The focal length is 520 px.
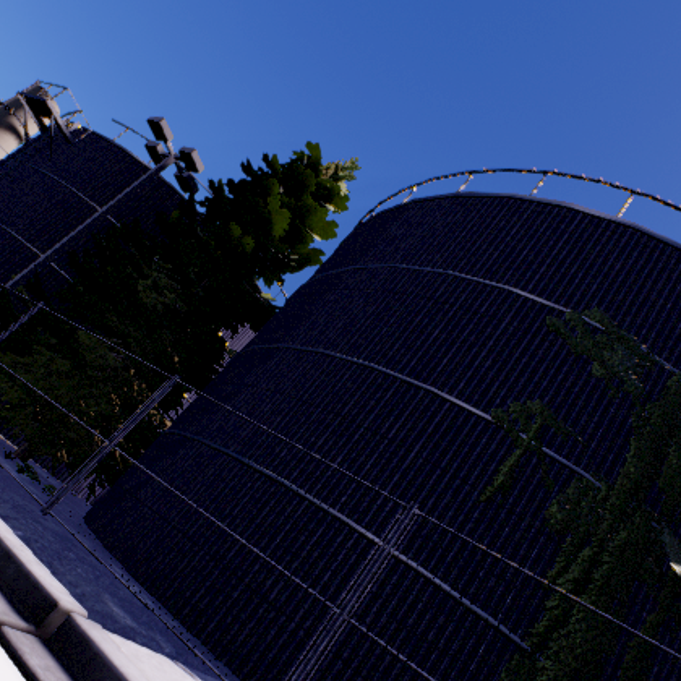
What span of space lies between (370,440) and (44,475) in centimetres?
1218

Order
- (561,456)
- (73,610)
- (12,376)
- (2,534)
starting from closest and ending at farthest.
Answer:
(73,610), (2,534), (561,456), (12,376)

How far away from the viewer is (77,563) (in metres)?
6.26

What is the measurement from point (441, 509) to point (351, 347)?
4292 millimetres

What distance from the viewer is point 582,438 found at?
9.43 meters

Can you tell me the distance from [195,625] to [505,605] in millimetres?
5006

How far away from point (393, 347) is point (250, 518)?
4.60 meters

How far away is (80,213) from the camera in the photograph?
22.1 metres

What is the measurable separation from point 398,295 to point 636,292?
16.3 ft

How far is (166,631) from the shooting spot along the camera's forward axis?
6331mm

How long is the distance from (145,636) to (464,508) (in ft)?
17.9

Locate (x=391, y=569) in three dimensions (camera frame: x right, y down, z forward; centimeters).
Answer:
(83, 376, 805)

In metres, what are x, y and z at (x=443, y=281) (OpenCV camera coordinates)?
(2.33, -1.26, 12.21)

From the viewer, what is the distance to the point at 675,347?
10696 millimetres

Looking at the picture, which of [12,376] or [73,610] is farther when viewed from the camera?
[12,376]

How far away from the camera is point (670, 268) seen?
38.5 feet

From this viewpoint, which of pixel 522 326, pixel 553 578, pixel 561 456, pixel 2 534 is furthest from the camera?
pixel 522 326

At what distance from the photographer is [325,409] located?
10450 mm

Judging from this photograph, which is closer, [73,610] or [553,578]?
[73,610]

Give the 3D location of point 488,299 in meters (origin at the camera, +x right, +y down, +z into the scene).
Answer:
(3.18, -0.81, 11.51)

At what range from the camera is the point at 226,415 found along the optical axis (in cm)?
1166

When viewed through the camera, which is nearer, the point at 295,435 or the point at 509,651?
the point at 509,651

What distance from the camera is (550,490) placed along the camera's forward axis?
886 centimetres
